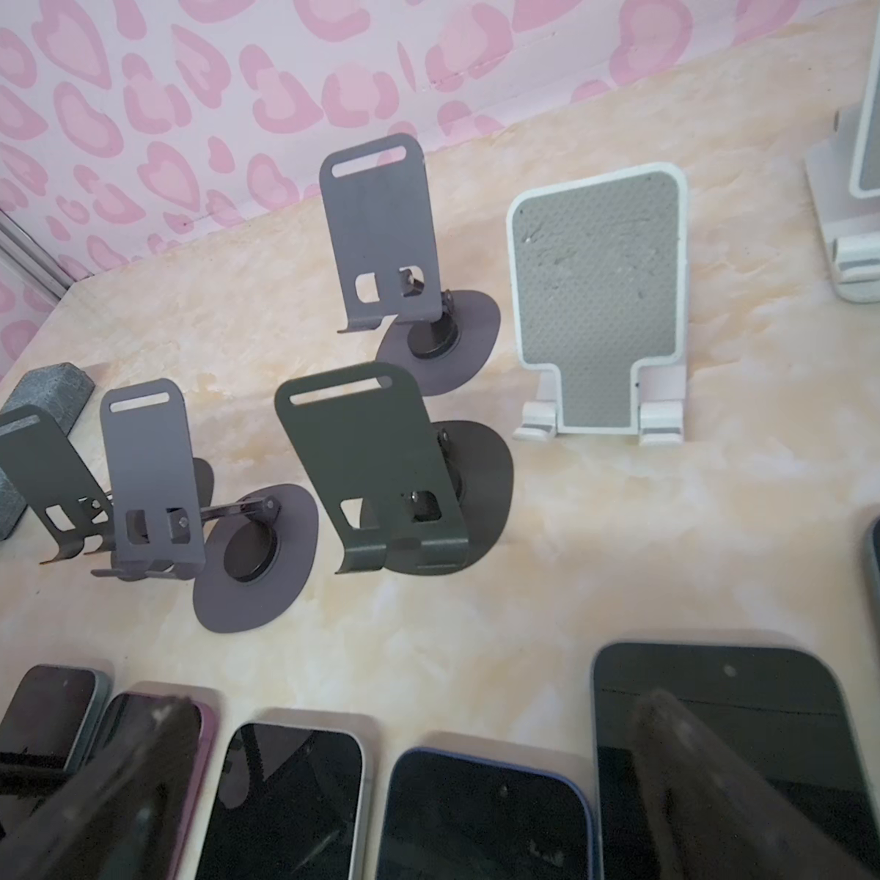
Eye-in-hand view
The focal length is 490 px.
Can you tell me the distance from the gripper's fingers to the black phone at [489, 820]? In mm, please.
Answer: 101 mm
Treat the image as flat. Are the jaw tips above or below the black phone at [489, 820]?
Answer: above
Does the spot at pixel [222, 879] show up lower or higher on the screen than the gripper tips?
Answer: lower
